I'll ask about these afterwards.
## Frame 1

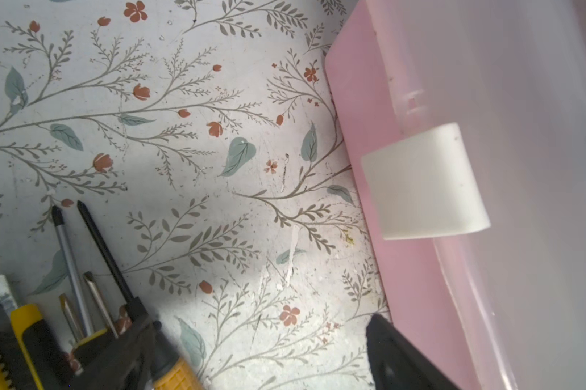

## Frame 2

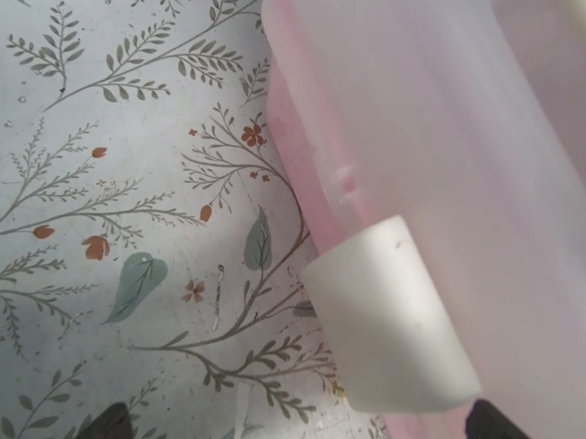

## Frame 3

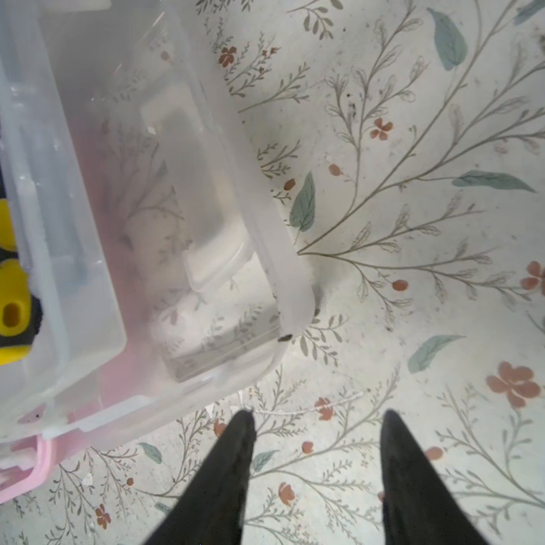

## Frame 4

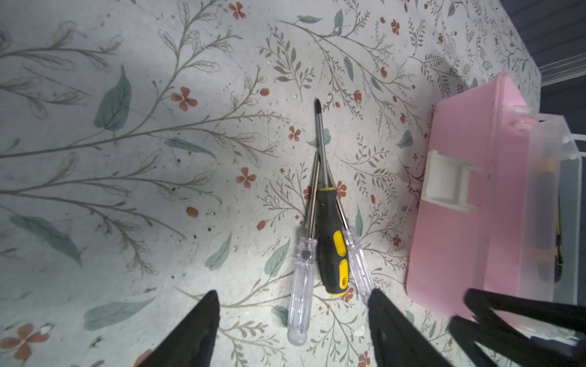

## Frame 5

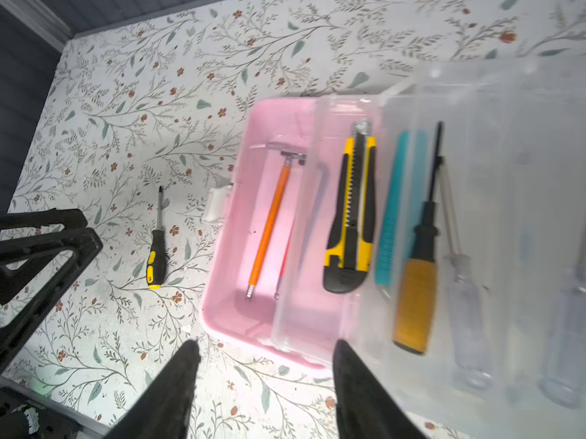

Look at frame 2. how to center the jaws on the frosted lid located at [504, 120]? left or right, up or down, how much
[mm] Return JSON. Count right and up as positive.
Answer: {"right_mm": 45, "up_mm": 71}
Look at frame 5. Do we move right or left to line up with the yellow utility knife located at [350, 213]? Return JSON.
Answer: {"value": "right"}
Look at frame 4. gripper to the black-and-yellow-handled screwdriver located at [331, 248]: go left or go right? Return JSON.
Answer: {"value": "right"}
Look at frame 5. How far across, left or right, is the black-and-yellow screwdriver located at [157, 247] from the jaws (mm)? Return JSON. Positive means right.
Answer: {"right_mm": -161}
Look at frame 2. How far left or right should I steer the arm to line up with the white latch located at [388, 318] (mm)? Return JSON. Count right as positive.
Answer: {"right_mm": 25}
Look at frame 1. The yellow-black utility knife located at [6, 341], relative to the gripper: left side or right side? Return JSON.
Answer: {"value": "left"}
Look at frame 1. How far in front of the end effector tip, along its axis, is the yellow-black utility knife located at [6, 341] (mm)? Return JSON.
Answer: {"value_mm": 22}
